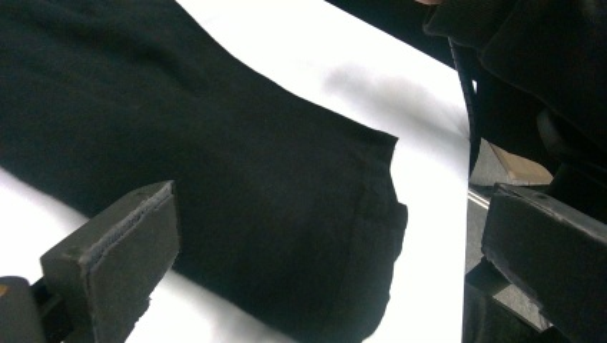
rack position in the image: not found
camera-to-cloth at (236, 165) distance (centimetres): 19.0
